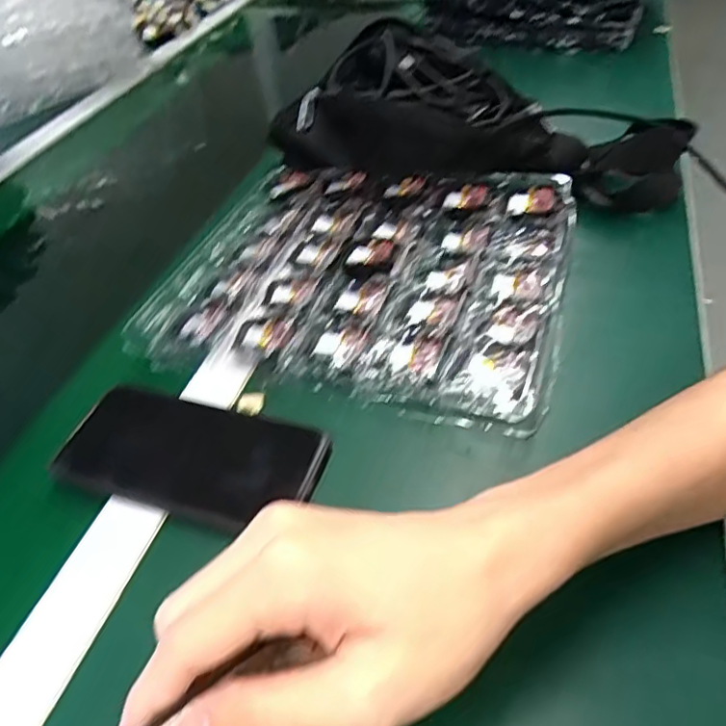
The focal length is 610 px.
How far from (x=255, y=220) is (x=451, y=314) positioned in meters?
0.221

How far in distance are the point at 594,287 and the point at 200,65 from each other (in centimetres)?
106.8

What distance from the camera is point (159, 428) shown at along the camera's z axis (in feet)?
1.276

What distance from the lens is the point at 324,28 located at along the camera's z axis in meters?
1.430

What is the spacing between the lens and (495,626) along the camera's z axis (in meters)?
0.221

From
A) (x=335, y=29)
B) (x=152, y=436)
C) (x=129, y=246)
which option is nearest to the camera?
(x=152, y=436)

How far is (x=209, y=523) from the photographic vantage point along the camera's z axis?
0.345 m

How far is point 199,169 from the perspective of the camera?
3.664ft

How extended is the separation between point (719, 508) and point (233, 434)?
26.7cm

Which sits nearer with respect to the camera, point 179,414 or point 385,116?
point 179,414

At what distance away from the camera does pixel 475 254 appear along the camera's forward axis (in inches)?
18.62

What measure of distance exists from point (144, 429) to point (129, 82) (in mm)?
684

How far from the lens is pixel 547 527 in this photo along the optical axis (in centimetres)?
24.6

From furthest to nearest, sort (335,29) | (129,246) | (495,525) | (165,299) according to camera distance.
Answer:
(335,29) > (129,246) > (165,299) > (495,525)

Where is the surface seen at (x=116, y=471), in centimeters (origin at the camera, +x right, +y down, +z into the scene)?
(-14.7, 6.5, 36.6)

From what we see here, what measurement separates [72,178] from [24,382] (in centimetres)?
31.8

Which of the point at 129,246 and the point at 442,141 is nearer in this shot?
the point at 442,141

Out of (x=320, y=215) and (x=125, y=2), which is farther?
(x=125, y=2)

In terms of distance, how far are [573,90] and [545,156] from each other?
0.429 metres

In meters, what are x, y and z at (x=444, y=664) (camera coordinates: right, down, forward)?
(0.028, 0.104, 0.210)

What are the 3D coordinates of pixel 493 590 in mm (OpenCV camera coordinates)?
(48, 84, 226)

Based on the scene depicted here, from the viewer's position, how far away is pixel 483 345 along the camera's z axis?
0.415 metres

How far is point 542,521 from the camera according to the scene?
24.7 centimetres
